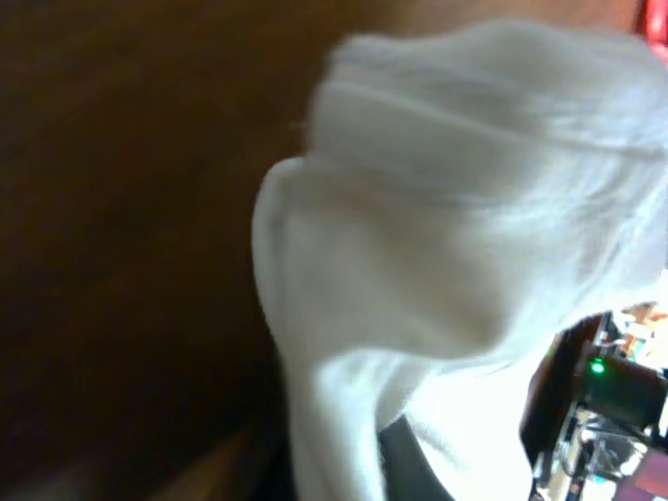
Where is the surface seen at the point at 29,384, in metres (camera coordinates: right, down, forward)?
(-0.039, 0.017, 0.059)

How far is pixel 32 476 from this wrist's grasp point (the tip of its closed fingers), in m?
0.055

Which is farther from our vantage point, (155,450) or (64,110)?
(155,450)

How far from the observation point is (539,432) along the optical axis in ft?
1.360

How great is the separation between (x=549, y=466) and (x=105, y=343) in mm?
443

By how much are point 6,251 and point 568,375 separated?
0.489m

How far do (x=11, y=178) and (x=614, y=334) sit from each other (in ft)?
1.747

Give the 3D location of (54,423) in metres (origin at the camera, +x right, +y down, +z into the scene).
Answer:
(-0.038, 0.023, 0.062)

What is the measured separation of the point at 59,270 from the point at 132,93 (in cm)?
2.5

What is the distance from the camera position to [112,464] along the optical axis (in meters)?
0.071

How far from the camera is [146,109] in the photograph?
6.2cm

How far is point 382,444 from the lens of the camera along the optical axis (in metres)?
0.068

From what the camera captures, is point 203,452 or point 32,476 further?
point 203,452

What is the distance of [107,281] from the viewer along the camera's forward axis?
0.063 metres

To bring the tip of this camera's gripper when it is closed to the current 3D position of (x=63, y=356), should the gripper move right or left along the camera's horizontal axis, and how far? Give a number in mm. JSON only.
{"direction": "left", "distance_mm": 39}

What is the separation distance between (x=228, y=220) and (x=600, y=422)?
48.0 cm

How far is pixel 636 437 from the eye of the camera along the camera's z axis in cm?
40.8

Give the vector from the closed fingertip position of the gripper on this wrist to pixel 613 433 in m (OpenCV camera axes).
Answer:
(0.270, 0.145, 0.331)

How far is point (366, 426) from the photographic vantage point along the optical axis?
7.3 cm

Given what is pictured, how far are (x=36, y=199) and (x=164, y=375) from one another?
0.033 metres

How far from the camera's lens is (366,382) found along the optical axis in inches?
3.19

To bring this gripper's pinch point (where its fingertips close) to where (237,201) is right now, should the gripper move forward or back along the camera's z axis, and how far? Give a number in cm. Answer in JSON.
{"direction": "back", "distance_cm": 1.9}

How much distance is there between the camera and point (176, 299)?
0.236ft

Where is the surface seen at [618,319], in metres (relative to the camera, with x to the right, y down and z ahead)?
(0.302, 0.073, 0.463)
